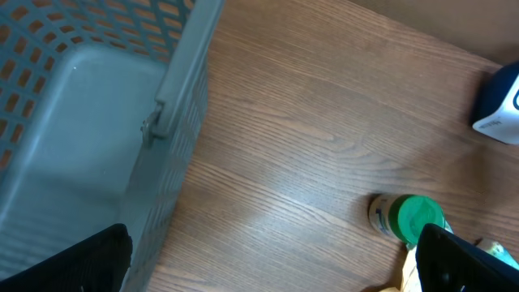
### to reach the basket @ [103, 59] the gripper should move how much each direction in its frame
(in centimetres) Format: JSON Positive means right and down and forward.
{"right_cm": -25, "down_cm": -1, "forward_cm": 37}

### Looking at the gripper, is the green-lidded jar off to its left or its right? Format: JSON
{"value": "right"}

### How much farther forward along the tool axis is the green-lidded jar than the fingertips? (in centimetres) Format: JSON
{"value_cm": 16}

